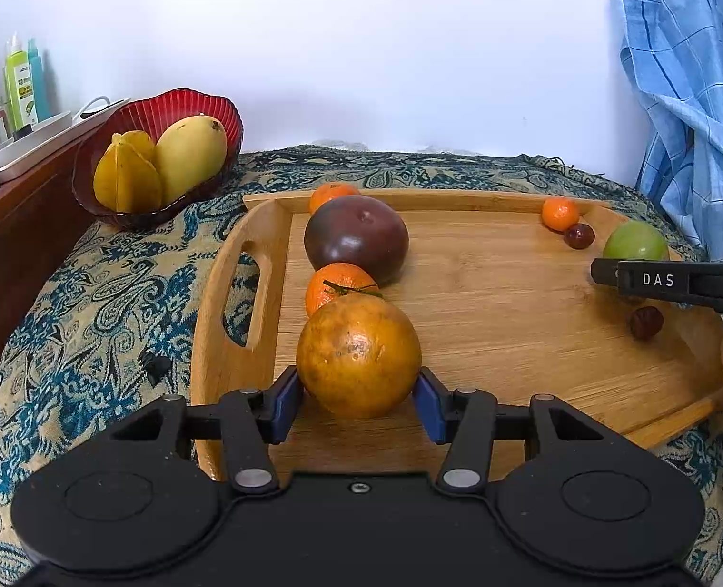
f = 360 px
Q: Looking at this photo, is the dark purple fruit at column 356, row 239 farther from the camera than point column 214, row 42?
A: No.
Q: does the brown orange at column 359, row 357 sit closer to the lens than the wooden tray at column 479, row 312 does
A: Yes.
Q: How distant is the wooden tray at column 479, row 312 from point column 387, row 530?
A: 181 millimetres.
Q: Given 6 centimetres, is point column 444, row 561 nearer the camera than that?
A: Yes.
